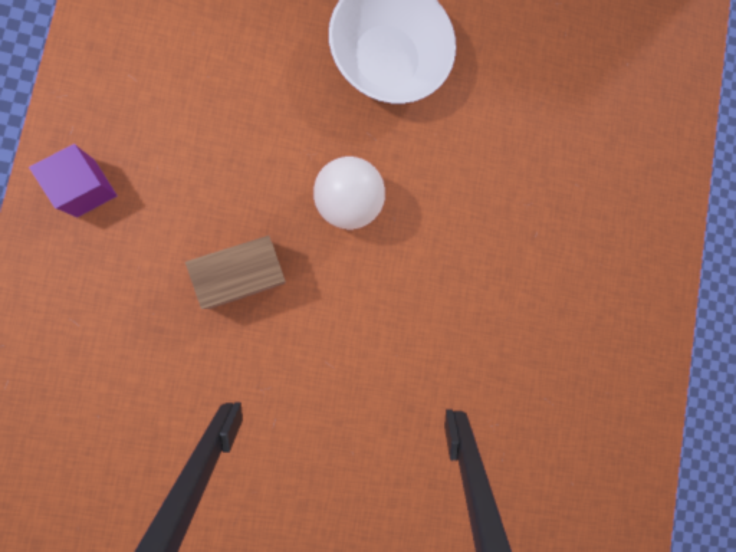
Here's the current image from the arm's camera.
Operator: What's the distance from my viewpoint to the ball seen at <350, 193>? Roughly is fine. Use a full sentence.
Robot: From the lens, the ball seen at <350, 193> is about 0.41m away.
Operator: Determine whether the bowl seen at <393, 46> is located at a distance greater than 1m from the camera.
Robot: no
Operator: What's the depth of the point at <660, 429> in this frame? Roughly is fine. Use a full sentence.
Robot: The range from the camera to the point at <660, 429> is 0.51m.
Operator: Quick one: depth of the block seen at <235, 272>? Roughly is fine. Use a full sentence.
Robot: The block seen at <235, 272> sits 0.41m from the camera.
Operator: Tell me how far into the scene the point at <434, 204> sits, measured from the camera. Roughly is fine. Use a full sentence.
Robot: The camera is separated from the point at <434, 204> by 0.49m.
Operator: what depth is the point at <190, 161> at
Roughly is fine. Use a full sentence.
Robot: The depth of the point at <190, 161> is 0.45m.
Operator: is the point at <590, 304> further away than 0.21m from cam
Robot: yes
